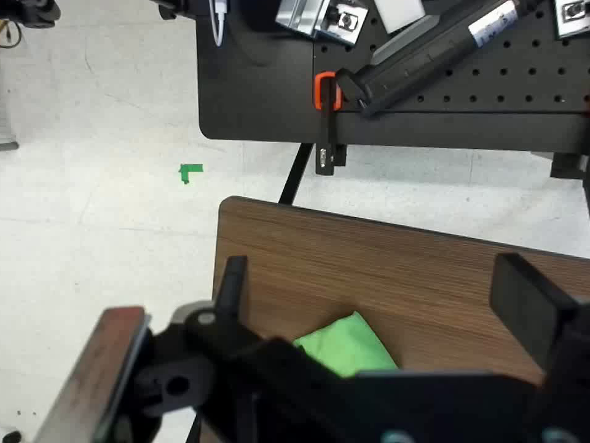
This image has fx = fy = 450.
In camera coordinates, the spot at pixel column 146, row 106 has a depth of 54 inches.
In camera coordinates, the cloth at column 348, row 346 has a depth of 21 inches.
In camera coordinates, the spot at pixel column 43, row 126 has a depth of 59 inches.
